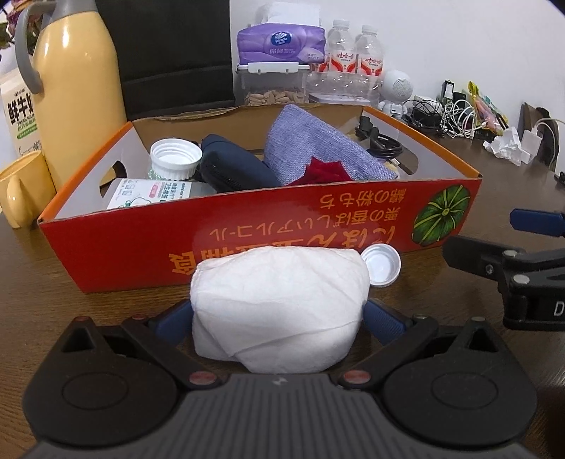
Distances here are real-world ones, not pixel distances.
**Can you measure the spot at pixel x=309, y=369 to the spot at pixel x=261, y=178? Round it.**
0.12 m

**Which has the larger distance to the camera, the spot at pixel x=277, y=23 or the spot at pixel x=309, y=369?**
The spot at pixel x=277, y=23

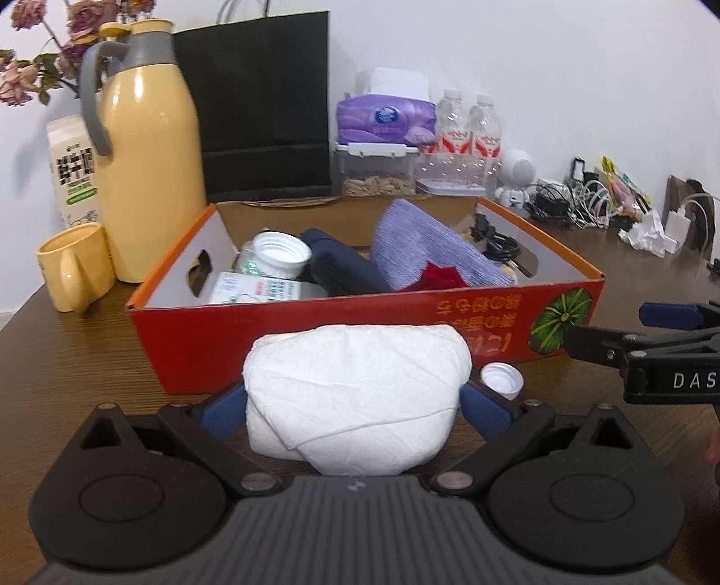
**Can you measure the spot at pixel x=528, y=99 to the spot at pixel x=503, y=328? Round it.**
0.59 m

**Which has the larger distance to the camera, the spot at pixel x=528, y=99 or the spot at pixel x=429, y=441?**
The spot at pixel x=528, y=99

